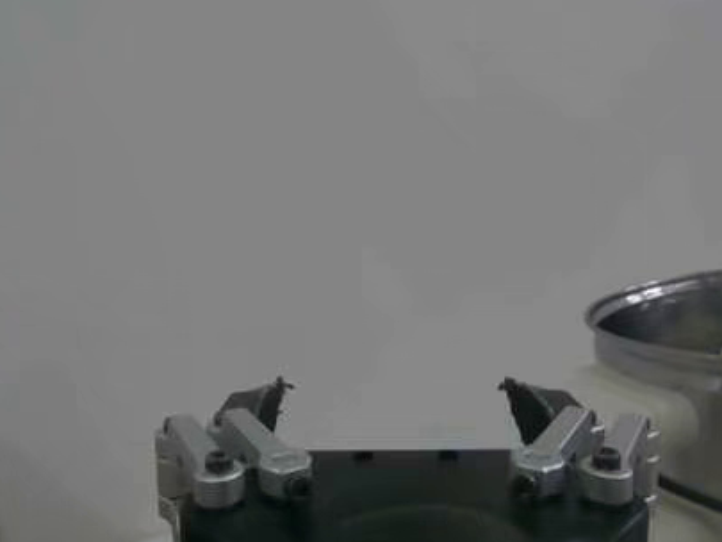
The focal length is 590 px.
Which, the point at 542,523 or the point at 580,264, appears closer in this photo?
the point at 542,523

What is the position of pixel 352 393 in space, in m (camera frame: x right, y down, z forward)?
(-0.010, 0.133, 0.646)

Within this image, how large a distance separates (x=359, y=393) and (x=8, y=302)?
15.17 inches

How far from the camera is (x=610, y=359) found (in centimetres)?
33.0

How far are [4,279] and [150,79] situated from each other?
26.0 cm

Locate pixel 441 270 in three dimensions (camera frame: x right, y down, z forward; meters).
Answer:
(0.086, -0.001, 0.628)

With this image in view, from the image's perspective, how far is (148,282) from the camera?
62.0 centimetres

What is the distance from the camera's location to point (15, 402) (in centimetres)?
63.5

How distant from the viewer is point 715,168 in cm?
61.8

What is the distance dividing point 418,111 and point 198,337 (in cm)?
33.3

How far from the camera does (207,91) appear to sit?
0.593 meters

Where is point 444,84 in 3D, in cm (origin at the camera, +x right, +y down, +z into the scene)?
(8.6, -19.2, 59.9)

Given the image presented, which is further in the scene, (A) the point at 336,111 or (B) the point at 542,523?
(A) the point at 336,111

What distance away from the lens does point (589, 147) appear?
612mm

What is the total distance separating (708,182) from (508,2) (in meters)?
0.287

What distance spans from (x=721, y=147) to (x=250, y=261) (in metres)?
0.515

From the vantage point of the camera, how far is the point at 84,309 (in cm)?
62.2

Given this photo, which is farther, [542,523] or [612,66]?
[612,66]

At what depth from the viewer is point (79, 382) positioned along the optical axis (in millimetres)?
634

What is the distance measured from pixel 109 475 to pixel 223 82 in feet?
1.452

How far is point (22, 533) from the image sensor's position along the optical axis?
25.98 inches
